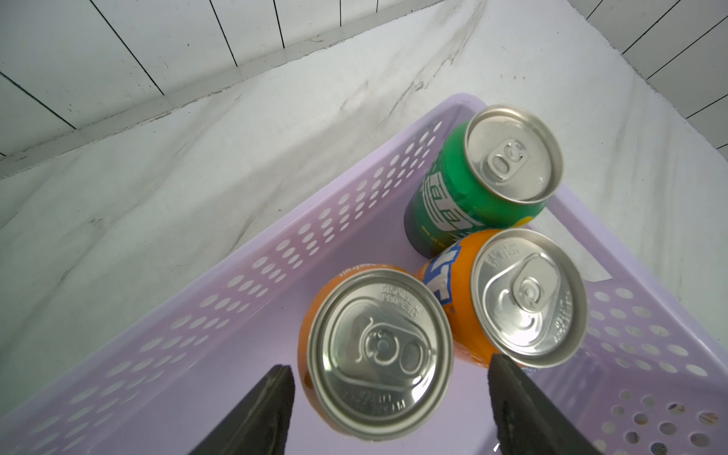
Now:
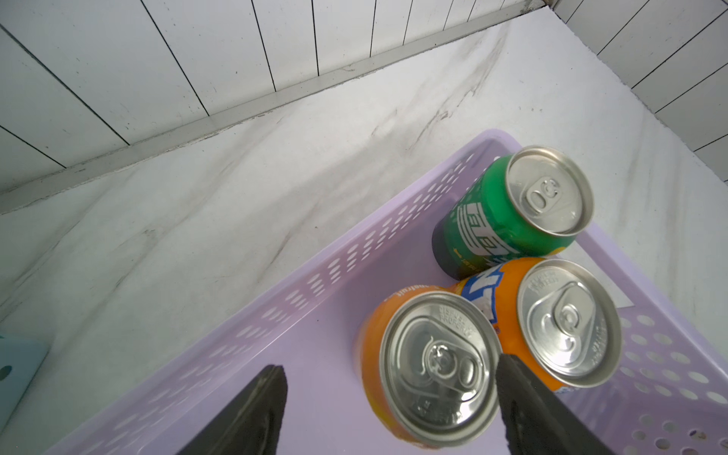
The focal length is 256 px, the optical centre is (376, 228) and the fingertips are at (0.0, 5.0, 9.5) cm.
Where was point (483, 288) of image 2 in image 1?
[441, 265]
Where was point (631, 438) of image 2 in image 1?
[610, 413]
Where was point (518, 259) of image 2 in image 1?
[480, 231]
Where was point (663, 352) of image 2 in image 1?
[642, 326]
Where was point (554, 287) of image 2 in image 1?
[515, 260]
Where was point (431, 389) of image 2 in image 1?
[367, 377]
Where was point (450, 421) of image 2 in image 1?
[391, 410]
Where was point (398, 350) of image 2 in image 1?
[332, 337]
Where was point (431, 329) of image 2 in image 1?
[371, 311]
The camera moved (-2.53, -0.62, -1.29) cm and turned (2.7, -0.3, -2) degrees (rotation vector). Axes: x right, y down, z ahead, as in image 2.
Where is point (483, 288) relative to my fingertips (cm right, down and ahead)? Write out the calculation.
Match in image 1: (441, 265)
Lens distortion: small
Without the rotation = (441, 265) rotated by (-2.7, 0.3, 2) degrees = (441, 280)
Disparity in x = 441 - 483 = -42 px
Pixels from centre = 441 - 376 = 65 px
Depth = (focal length · move right - pixels from centre · move ahead) / disparity = (256 · (-2.53) - 65 · (-1.29)) / (-42) = (-647.68 - (-83.85)) / (-42) = -563.83 / (-42) = 13.4 cm
Right of the camera = (x - centre x) · depth / focal length = (483 - 376) · 13.4 / 256 = 5.6 cm
Down from the camera = (y - centre y) · depth / focal length = (288 - 228) · 13.4 / 256 = 3.1 cm
From the fingertips = (right, down, depth) - fingertips = (5.6, 3.1, 13.4) - (0.0, 5.0, 9.5) = (5.6, -1.9, 3.9) cm
If I closed now, would that point be between the fingertips? no
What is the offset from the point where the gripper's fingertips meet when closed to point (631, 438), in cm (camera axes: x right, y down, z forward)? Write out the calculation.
Match in image 1: (610, 413)
Lens distortion: small
Without the rotation = (610, 413) rotated by (-2.7, 0.3, 2) degrees = (614, 442)
Disparity in x = 614 - 631 = -17 px
Pixels from centre = 614 - 376 = 238 px
Depth = (focal length · move right - pixels from centre · move ahead) / disparity = (256 · (-2.53) - 238 · (-1.29)) / (-17) = (-647.68 - (-307.02)) / (-17) = -340.66 / (-17) = 20.0 cm
Right of the camera ≈ 20.0 cm
Down from the camera ≈ 15.5 cm
From the fingertips = (right, down, depth) - fingertips = (20.0, 15.5, 20.0) - (0.0, 5.0, 9.5) = (20.0, 10.5, 10.5) cm
If I closed now, would that point be between the fingertips? no
